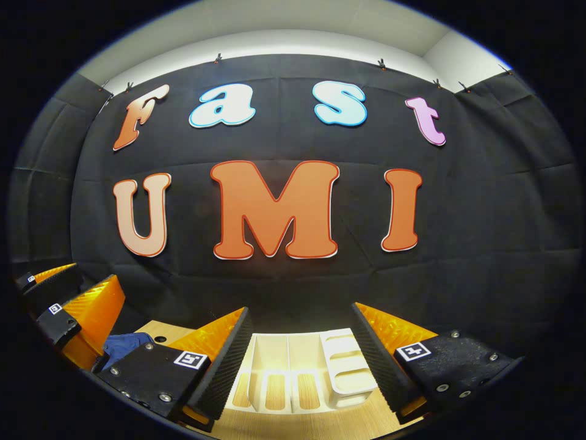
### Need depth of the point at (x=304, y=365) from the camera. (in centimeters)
40.0 cm.

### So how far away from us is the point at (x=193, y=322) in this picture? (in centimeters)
About 58.2 cm.

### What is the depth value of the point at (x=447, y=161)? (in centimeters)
The point at (x=447, y=161) sits about 53.2 cm away.

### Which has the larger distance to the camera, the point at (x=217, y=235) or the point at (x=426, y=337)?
The more distant is the point at (x=217, y=235).

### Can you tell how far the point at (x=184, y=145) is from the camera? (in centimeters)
Approximately 49.7 cm.

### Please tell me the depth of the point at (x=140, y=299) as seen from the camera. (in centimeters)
Roughly 51.4 cm.

